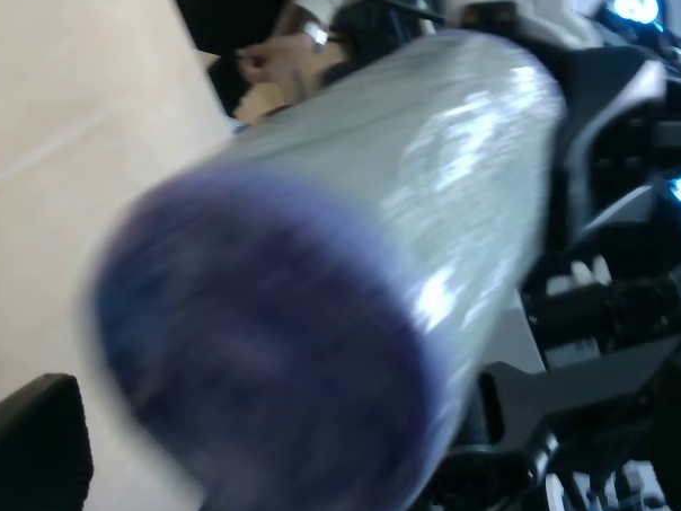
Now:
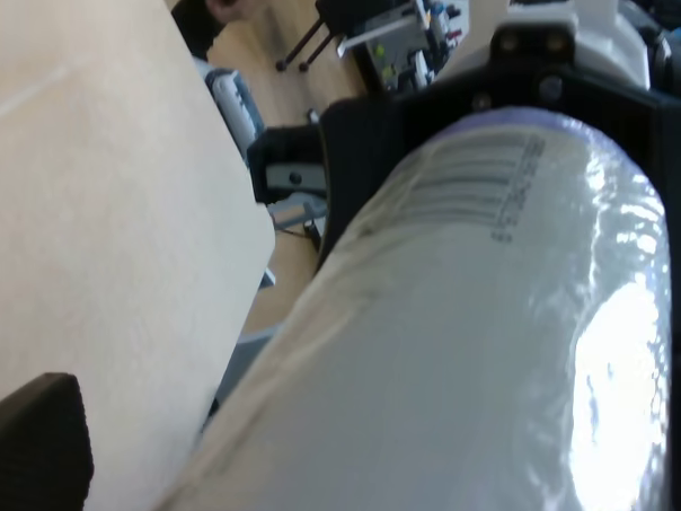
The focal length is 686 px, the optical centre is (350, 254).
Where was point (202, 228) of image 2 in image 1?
hidden
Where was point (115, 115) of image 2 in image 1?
[151, 154]
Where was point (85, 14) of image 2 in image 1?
[125, 63]
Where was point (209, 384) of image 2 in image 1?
hidden
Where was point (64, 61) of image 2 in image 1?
[106, 104]
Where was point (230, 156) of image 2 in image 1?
hidden
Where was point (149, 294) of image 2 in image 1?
hidden
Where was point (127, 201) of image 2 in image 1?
hidden
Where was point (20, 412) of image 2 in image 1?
on the gripper
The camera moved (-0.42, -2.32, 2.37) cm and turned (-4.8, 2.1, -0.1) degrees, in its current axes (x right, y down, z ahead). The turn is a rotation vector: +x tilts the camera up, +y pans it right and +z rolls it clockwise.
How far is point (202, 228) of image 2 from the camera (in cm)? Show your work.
Match in image 1: hidden, so can't triangulate
Estimated depth: about 62.1 cm
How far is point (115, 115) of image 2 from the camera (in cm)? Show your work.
Match in image 1: (151, 154)
Lens distortion: small
Without the rotation = (151, 154) rotated by (4.8, -2.1, 0.1) degrees = (120, 93)
Parallax in y = 93 - 115 = -22 px
Pixels from centre = 93 - 254 = -161 px
Depth = (focal length * move down - pixels from centre * move ahead) / parallax = (686 * (-2.32) - (-161) * 2.37) / (-22) = (-1591.52 - (-381.57)) / (-22) = -1209.95 / (-22) = 55.0 cm
